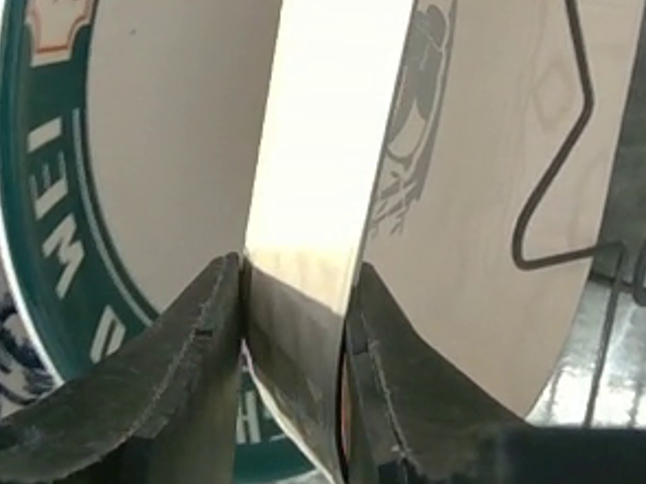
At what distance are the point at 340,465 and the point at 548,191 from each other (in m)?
0.114

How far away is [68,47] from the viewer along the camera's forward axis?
143mm

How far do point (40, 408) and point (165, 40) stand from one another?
0.100 meters

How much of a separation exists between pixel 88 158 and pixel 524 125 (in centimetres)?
10.3

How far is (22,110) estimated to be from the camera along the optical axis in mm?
132

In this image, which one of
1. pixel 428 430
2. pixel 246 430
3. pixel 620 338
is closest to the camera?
pixel 428 430

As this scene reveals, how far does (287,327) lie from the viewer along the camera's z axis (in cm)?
13.3

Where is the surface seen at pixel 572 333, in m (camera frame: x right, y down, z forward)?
(0.085, 0.031, 0.296)

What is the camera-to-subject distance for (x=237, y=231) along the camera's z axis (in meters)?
0.197

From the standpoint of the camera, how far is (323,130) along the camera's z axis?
12.4cm

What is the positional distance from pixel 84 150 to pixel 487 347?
109mm

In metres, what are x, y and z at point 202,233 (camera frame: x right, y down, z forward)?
(-0.026, -0.002, 0.190)

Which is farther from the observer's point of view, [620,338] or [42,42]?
[620,338]

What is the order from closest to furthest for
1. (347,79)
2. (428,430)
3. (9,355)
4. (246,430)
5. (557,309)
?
(428,430)
(347,79)
(9,355)
(246,430)
(557,309)

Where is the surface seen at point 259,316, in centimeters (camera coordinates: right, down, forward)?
(-1.0, 1.2, 13.9)

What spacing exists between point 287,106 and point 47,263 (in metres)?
0.051

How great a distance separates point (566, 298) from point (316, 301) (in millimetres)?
127

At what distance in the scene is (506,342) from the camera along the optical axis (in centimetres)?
21.8

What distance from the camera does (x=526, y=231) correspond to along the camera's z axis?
216mm

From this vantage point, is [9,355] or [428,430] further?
[9,355]

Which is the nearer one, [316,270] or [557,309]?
[316,270]

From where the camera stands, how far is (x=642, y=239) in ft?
0.907

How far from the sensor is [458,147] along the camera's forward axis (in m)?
0.189
